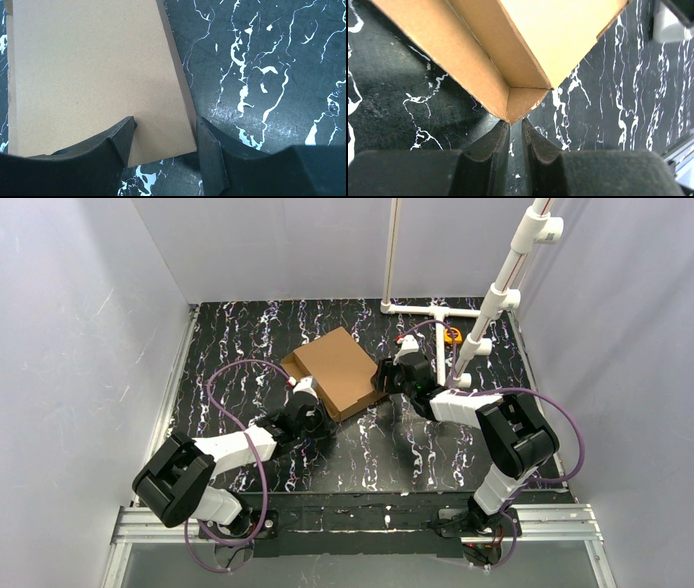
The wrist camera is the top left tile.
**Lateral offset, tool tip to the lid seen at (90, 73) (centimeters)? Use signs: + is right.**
-7.7

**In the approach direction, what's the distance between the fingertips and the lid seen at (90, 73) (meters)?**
0.055

